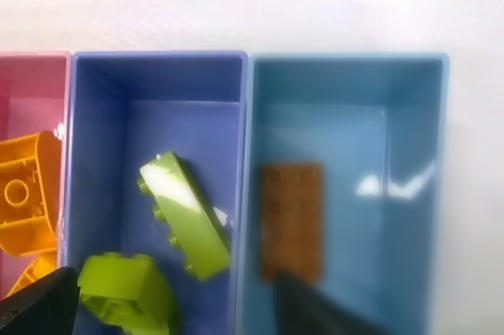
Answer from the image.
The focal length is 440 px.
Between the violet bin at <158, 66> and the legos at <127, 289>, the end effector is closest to the legos.
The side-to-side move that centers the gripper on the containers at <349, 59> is 66 millimetres to the right.
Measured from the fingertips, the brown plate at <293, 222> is 99 millimetres away.
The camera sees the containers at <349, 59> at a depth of 169 millimetres.
